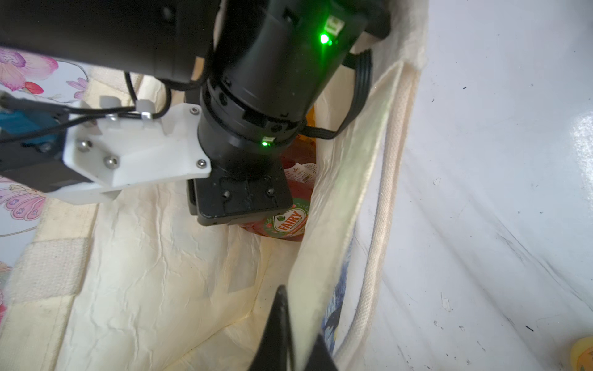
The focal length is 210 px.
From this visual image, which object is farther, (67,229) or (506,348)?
(506,348)

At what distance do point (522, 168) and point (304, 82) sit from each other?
29.2 centimetres

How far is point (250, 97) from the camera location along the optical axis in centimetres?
9.1

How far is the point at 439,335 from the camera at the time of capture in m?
0.243

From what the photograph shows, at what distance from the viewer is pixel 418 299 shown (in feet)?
0.857

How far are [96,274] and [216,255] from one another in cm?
9.6

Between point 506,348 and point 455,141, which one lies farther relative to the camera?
point 455,141

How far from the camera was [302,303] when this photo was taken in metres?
0.081

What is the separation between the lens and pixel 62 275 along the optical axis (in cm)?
14.8

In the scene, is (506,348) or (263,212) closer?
(263,212)

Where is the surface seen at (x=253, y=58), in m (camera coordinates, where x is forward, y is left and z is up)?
(0.079, 0.015, 0.043)

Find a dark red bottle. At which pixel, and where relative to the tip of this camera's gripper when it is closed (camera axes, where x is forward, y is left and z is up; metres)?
[288,221], offset (0.160, 0.006, 0.004)

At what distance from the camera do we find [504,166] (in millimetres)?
241

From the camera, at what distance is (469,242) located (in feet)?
0.805

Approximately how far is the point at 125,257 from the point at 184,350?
104 millimetres

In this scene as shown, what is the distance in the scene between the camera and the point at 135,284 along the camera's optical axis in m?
0.167

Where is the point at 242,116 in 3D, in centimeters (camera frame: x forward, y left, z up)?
(9.9, 2.4, 2.9)
